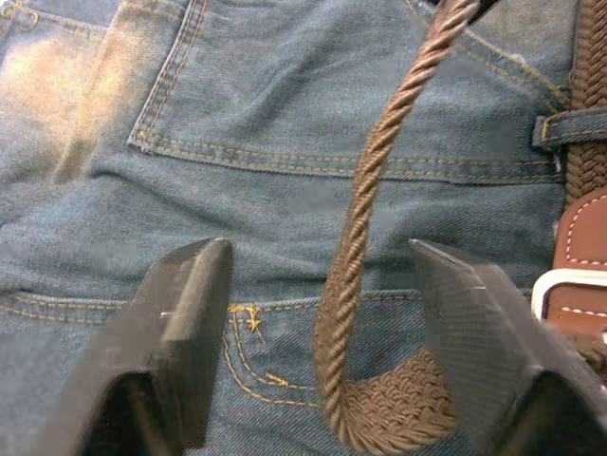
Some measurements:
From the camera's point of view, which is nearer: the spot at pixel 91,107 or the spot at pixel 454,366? the spot at pixel 454,366
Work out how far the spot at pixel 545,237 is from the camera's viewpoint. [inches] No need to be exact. 6 inches
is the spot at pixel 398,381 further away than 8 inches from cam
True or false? false
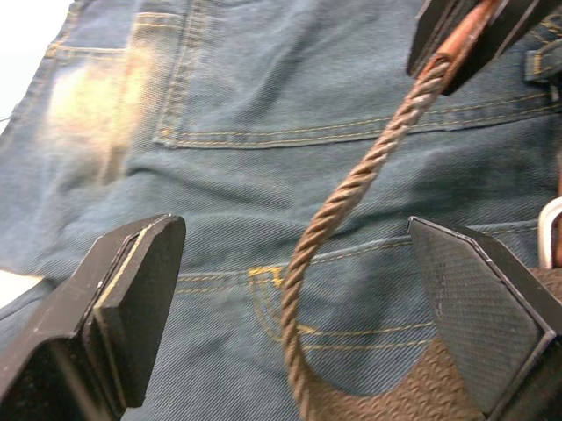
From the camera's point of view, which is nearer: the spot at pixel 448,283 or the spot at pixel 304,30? the spot at pixel 448,283
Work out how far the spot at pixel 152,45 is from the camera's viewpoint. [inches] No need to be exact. 10 inches
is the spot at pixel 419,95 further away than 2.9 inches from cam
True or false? true
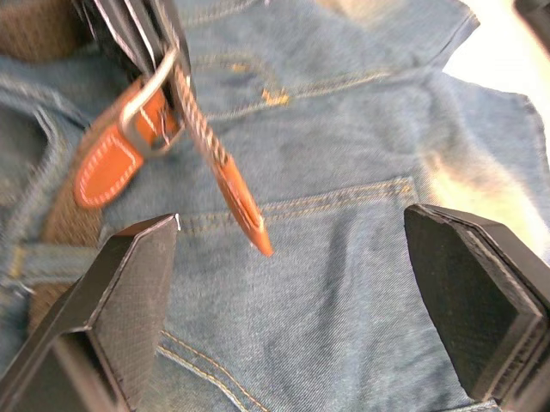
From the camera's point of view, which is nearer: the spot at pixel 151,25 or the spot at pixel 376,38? the spot at pixel 151,25
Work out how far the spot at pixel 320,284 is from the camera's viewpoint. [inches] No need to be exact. 8 inches
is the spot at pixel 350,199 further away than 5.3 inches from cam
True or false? true
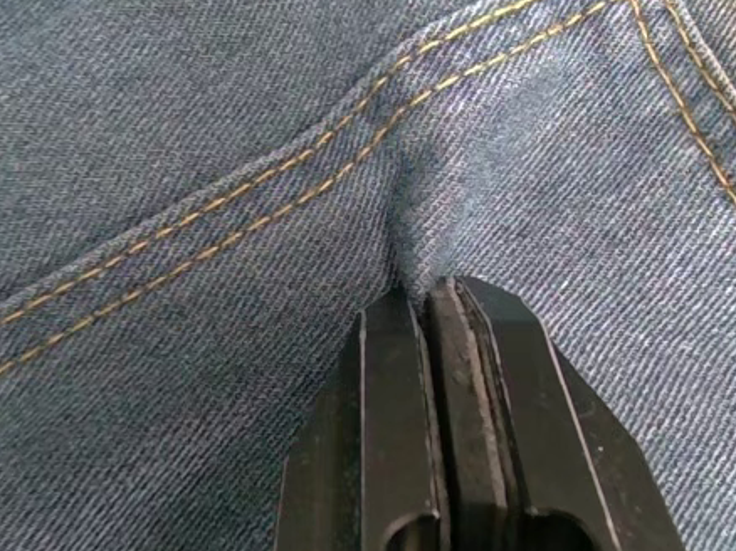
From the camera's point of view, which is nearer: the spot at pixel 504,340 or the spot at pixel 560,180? the spot at pixel 504,340
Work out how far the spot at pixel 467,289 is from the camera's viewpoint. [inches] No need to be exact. 3 inches
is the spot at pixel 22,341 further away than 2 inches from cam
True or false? true
